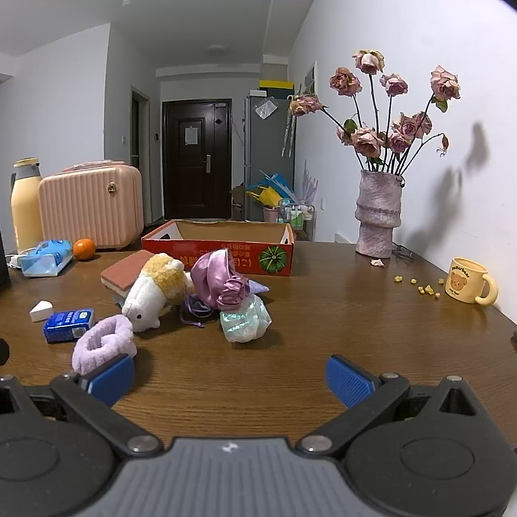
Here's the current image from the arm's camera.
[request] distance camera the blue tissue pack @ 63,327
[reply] About 37.2 centimeters.
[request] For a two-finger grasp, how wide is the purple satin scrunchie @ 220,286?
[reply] About 6.1 centimeters.
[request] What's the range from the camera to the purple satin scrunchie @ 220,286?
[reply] About 38.4 centimeters.
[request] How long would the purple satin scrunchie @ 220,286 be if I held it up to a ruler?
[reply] About 8.5 centimeters.
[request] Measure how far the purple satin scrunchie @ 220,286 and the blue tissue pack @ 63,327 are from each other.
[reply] About 23.3 centimeters.
